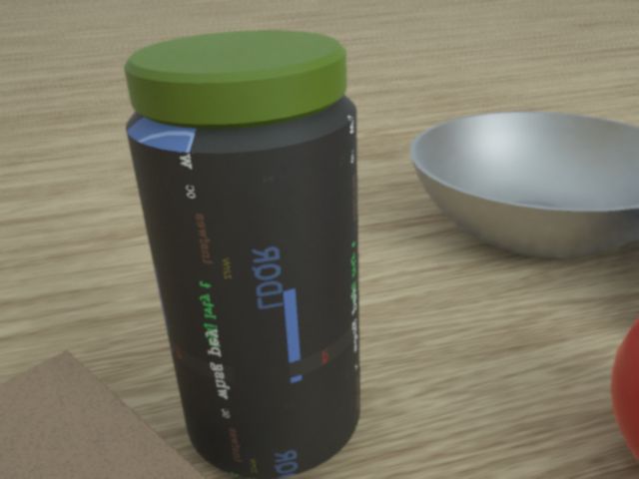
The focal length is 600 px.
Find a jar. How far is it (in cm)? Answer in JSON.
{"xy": [254, 239], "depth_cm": 17.4}
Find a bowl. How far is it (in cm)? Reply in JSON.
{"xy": [534, 176], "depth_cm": 43.5}
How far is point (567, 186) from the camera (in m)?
0.424
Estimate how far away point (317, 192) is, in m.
0.176
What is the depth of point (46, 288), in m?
0.355
